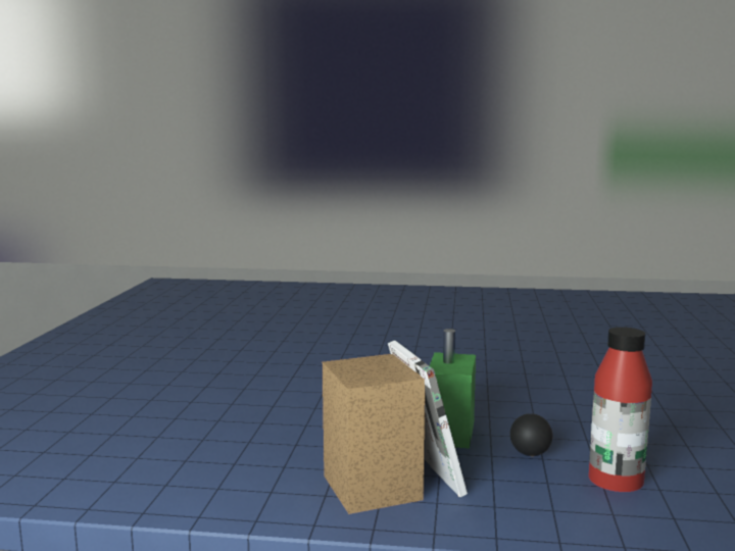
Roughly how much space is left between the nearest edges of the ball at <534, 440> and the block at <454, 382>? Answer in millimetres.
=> 38
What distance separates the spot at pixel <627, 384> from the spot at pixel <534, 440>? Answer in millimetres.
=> 110
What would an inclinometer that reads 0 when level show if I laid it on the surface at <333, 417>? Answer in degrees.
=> 90
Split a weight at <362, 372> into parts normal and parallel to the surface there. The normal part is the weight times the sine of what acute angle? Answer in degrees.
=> 90
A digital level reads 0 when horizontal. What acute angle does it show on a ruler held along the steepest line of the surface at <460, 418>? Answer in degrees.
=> 90
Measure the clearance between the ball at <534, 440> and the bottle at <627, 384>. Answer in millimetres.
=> 39
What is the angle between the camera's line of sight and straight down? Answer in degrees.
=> 78
